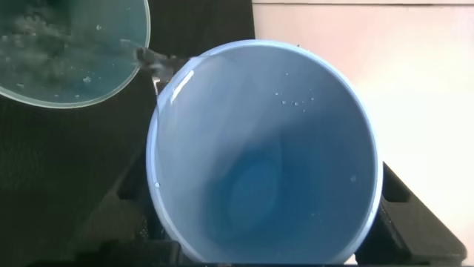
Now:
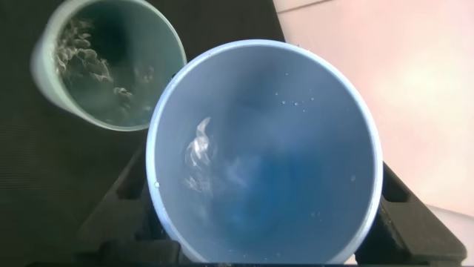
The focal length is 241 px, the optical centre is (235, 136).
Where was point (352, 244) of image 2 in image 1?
on the gripper
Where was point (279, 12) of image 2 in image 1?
[254, 4]
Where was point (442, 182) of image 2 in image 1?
hidden
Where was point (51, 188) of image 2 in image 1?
out of view
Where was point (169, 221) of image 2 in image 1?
on the gripper
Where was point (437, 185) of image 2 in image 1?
hidden
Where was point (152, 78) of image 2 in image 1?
[97, 41]
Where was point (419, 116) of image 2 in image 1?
hidden
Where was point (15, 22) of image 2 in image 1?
out of view
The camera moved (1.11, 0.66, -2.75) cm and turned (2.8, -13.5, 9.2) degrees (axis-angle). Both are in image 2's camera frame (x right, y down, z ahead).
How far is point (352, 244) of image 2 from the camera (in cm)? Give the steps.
In image 1: it moves with the camera, so can't triangulate
Depth ≈ 7.0 cm
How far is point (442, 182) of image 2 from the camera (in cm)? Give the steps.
In image 1: hidden, so can't triangulate
Depth ≈ 39.2 cm
